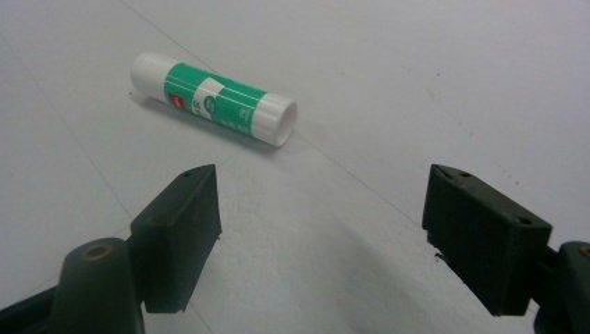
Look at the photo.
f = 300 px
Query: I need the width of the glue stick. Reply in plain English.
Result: roughly 2.4 centimetres
